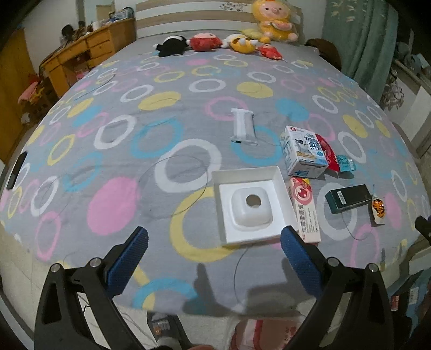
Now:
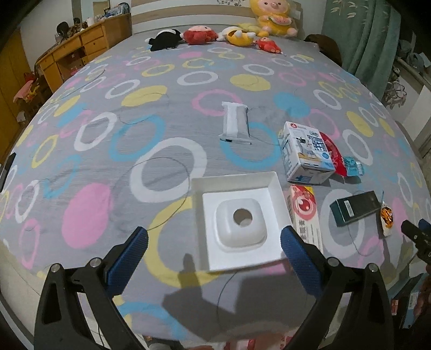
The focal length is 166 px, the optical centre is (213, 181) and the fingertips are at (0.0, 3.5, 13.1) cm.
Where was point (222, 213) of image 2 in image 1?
[237, 198]
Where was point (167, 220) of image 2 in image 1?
[190, 206]
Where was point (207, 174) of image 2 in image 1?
[222, 168]
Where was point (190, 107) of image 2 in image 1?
[203, 112]
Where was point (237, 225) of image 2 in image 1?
[249, 207]
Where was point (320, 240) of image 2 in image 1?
[316, 221]
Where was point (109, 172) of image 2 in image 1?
[133, 168]
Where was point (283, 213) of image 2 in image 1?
[285, 201]
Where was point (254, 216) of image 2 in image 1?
[262, 201]
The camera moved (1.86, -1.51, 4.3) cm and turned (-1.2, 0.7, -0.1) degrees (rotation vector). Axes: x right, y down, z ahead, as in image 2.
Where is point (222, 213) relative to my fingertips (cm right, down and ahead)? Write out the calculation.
In image 1: (237, 198)
Lens distortion: small
Corrected for the turn = (237, 198) rotated by (1.2, -0.7, 0.1) degrees = (235, 195)
Parallax in y = 195 - 213 = -18 px
Pixels from centre = 195 - 181 = 14 px
Depth = (focal length * move down - pixels from centre * move ahead) / parallax = (166 * (-1.51) - 14 * 4.3) / (-18) = (-250.66 - 60.2) / (-18) = -310.86 / (-18) = 17.3 cm
Right of the camera = (x - centre x) * depth / focal length = (222 - 213) * 17.3 / 166 = 0.9 cm
Down from the camera = (y - centre y) * depth / focal length = (213 - 181) * 17.3 / 166 = 3.3 cm
From the fingertips = (right, down, depth) - fingertips = (0.9, 3.3, 17.3) - (0.0, 3.5, 13.1) = (0.9, -0.2, 4.2) cm
Would the fingertips close on that exact spot? no
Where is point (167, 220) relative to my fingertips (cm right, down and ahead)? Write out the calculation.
In image 1: (190, 206)
Lens distortion: too large to triangulate
Estimated depth: about 18.3 cm
Right of the camera: about -5.3 cm
Down from the camera: about 4.6 cm
From the fingertips = (right, down, depth) - fingertips = (-5.3, 4.6, 18.3) - (0.0, 3.5, 13.1) = (-5.3, 1.1, 5.2) cm
Would the fingertips close on that exact spot? no
